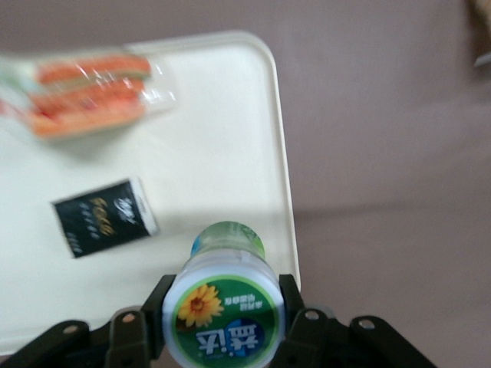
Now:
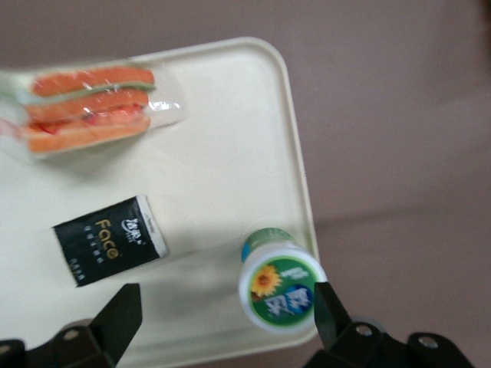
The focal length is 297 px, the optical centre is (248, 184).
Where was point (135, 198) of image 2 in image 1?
[128, 180]
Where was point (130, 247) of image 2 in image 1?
[122, 224]
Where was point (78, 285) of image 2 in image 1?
[75, 257]
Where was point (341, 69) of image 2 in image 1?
[329, 67]
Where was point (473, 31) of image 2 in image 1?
[457, 36]
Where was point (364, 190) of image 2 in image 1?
[342, 183]
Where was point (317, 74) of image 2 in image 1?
[305, 71]
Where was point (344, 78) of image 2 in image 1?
[330, 76]
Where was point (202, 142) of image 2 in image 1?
[193, 131]
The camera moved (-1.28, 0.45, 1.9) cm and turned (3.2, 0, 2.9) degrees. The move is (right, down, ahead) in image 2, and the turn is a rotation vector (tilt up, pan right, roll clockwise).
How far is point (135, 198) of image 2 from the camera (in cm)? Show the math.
Same point in image 1: (128, 180)
Lens distortion: small
Without the rotation = (128, 180) rotated by (-3.2, 0, -2.9) degrees = (128, 203)
Parallax in x = 128 - 135 = -7 px, too small to triangulate
Depth ≈ 23.5 cm
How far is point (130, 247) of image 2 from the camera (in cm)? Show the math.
Same point in image 1: (122, 224)
Lens distortion: small
Without the rotation = (122, 224) rotated by (-3.2, 0, -2.9) degrees = (123, 247)
Parallax in x = 123 - 130 = -7 px, too small to triangulate
Depth ≈ 23.4 cm
